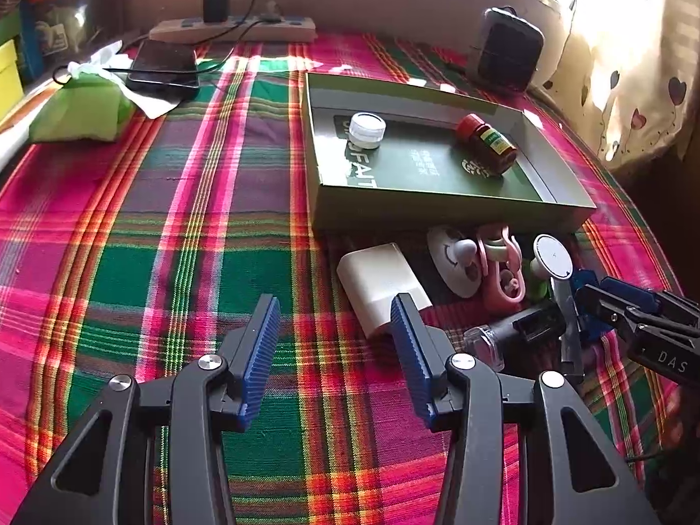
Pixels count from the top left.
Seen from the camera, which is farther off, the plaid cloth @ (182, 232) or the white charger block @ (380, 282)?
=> The plaid cloth is deeper.
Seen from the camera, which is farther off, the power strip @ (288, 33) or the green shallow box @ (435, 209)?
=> The power strip is deeper.
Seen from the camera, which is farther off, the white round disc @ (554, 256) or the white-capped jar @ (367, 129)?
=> The white-capped jar is deeper.
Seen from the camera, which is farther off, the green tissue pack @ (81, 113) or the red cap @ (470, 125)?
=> The red cap is deeper.
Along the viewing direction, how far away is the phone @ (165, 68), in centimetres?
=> 26 centimetres.
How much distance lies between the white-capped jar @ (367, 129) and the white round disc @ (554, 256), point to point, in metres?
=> Around 0.16 metres.
